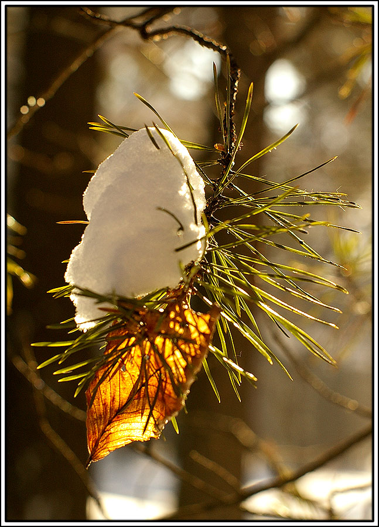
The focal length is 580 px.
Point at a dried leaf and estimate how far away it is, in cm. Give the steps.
Location: (146, 376)
Endpoints: (88, 464), (191, 310)
Size in pixels = sqrt((191 - 88)^2 + (464 - 310)^2) = 185 px
Actual size: about 6.6 cm
Distance = focal length * actual size / size in pixels = 580 * 6.6 / 185 = 20.7 cm
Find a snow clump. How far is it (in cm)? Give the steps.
Location: (138, 222)
Endpoints: (87, 328), (175, 138)
Size in pixels = sqrt((175 - 87)^2 + (328 - 138)^2) = 209 px
Actual size: about 7.4 cm
Distance = focal length * actual size / size in pixels = 580 * 7.4 / 209 = 20.5 cm
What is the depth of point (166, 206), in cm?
20.5
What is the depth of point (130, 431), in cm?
20.9
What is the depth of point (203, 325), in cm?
20.2
